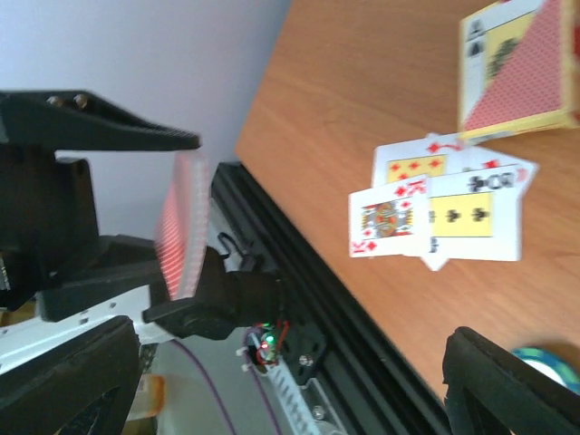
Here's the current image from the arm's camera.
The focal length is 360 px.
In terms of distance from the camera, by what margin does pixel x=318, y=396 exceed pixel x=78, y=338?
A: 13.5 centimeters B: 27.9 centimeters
B

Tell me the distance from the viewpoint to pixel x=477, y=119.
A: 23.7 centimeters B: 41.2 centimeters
A

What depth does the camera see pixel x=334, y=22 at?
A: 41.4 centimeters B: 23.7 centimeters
A

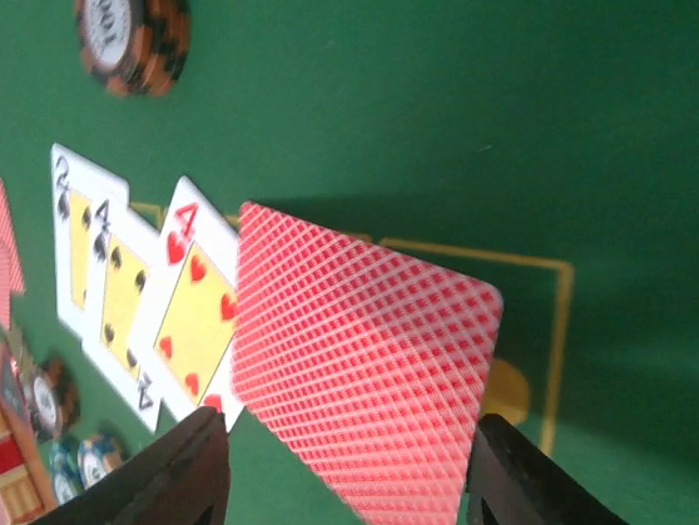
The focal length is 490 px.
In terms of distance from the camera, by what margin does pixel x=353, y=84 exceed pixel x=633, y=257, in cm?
2.8 centimeters

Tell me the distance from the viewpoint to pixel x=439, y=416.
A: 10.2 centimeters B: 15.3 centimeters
A

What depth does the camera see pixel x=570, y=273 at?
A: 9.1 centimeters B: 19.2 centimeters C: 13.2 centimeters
A

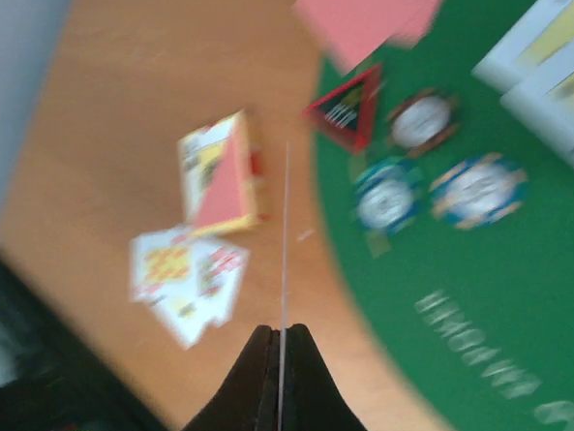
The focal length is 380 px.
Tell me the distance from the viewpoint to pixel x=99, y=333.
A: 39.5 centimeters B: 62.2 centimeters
A

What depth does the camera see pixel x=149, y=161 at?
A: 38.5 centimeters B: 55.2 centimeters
A

